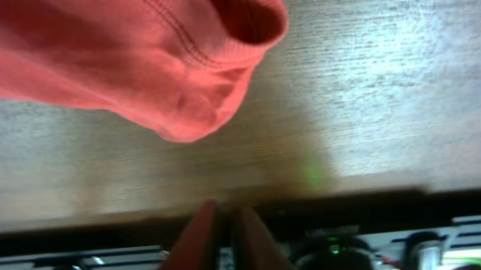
the shirt located at (70, 23) horizontal side vs hand:
left
the shirt located at (70, 23) vertical misalignment, end effector frame:
up 4.8 cm
the shirt located at (70, 23) offset from fingertips along pointing direction:
7.3 cm
